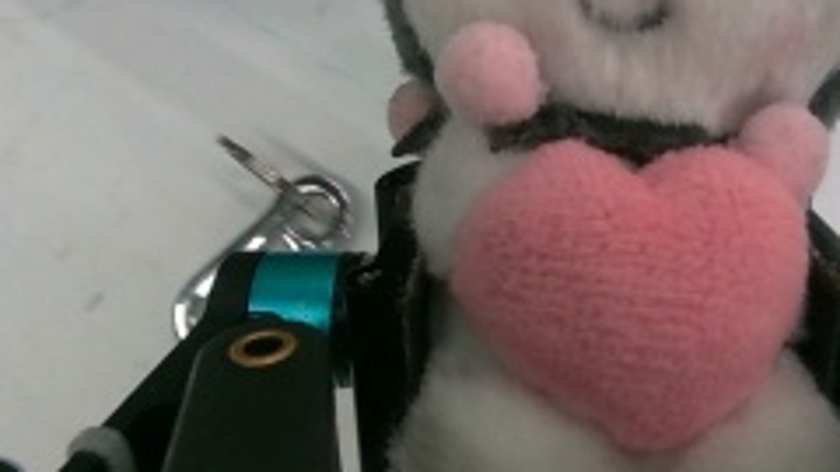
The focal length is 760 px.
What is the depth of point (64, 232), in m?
0.179
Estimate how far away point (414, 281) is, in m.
0.081
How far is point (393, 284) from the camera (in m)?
0.082
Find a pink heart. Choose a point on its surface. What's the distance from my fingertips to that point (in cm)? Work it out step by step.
Where the fingertips would meet: pixel (567, 232), depth ~ 11.2 cm
Pink heart: pixel (628, 281), depth ~ 6.4 cm
Forward = object depth - fingertip depth = 6.4 - 11.2 = -4.8 cm
Right of the fingertips ~ 0.1 cm
Down from the fingertips ~ 0.1 cm
Total distance = sqrt(forward**2 + right**2 + down**2) = sqrt((-4.8)**2 + 0.1**2 + 0.1**2) = 4.8 cm
